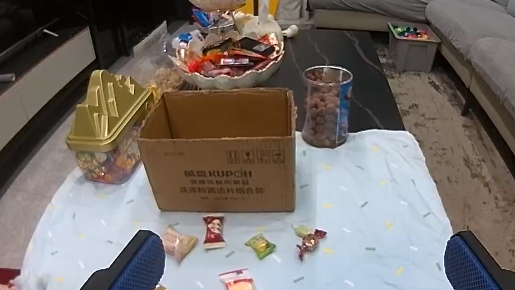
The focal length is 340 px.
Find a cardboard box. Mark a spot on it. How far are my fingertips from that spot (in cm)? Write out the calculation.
Where the fingertips would meet: pixel (307, 224), depth ≈ 12.9 cm
Cardboard box: pixel (214, 150), depth ≈ 46.7 cm
Ahead = object depth − fingertip depth = 46.7 − 12.9 = 33.8 cm
Right of the fingertips ≈ -12.7 cm
Down from the fingertips ≈ -0.8 cm
Total distance = √(ahead² + right² + down²) = √(33.8² + (-12.7)² + (-0.8)²) = 36.1 cm
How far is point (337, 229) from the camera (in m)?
0.520
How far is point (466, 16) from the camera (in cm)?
155.8
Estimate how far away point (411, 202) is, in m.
0.564
